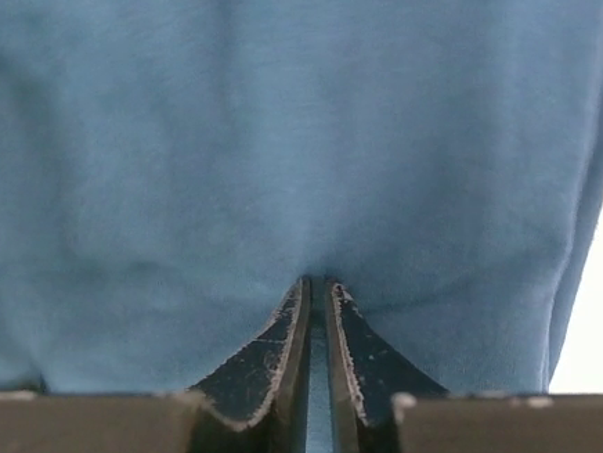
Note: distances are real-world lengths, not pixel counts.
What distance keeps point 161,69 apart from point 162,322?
0.235ft

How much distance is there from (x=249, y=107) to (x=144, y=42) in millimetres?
32

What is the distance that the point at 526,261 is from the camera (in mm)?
133

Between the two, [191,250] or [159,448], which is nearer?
[159,448]

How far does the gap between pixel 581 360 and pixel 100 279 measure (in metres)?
0.14

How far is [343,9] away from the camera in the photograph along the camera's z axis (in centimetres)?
12.7

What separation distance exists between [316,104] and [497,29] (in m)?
0.05

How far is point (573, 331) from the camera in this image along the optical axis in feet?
0.48

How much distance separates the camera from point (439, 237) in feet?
0.45

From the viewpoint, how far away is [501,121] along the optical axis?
127 millimetres

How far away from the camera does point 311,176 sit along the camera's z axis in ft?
0.45

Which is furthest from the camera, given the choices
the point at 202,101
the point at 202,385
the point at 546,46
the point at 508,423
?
the point at 202,101

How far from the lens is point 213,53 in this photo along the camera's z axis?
137 mm

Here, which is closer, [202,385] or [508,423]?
[508,423]

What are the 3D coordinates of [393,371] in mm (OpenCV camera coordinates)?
(15, 23, 86)

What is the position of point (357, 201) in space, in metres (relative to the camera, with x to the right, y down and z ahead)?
(0.014, -0.006, 0.138)

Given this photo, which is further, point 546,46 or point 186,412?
point 546,46

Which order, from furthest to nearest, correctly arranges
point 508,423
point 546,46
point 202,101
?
point 202,101, point 546,46, point 508,423

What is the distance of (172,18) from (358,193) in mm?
65

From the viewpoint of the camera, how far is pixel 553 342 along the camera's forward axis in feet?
0.48

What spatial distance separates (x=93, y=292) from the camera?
0.16 m

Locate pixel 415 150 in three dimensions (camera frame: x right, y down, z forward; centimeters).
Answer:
(2.8, -1.9, 13.3)

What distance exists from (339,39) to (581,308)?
96 millimetres
